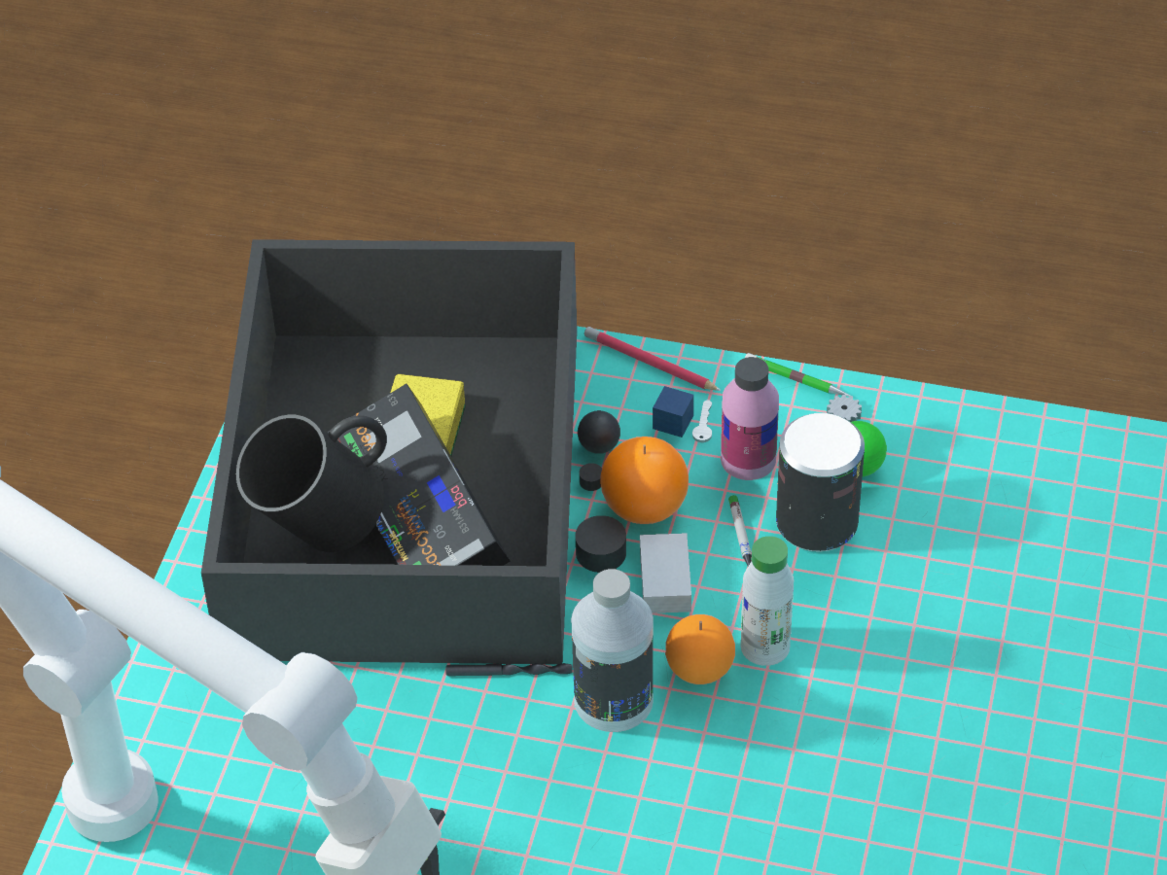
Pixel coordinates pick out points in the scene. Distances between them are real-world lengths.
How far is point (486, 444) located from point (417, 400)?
0.095m

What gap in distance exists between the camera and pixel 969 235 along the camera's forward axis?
12.202 feet

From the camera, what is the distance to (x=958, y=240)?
3713 millimetres

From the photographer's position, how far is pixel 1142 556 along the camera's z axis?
2505mm

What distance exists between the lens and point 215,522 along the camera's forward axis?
7.855ft

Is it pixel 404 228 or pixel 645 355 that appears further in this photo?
pixel 404 228

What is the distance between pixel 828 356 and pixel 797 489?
1136 millimetres

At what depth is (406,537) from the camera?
8.042 feet

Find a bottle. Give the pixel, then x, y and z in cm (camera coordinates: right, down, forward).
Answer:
(767, 603), at (15.5, 13.9, 236.8)

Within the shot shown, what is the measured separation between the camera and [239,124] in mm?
3893

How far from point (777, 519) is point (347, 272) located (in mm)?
469

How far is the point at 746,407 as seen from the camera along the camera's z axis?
2508 millimetres

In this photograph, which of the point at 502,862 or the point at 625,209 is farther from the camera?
the point at 625,209

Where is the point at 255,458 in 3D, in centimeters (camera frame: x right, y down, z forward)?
(-28.5, 1.8, 244.4)

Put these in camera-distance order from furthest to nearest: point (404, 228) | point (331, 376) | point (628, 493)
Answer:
point (404, 228)
point (331, 376)
point (628, 493)

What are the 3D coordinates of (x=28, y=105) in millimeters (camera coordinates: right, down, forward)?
(-773, -463, 3928)

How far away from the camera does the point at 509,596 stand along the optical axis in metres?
2.369

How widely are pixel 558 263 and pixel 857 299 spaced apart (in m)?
1.090
